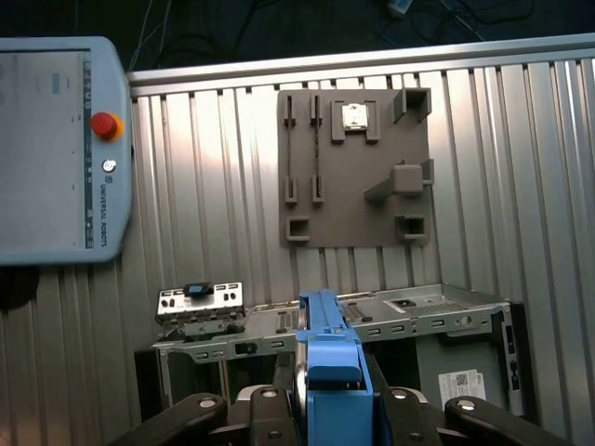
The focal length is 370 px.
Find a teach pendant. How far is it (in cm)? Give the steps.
Location: (51, 150)
Opposite edges: (66, 37), (66, 263)
Span in the image = 263 - 37 = 226 px
Real span: about 29.4 cm
Distance from the camera = focal length * real span / span in the image = 370 * 29.4 / 226 = 48.1 cm
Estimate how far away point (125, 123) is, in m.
0.477
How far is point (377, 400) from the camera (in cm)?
11.2
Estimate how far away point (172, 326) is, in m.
0.378
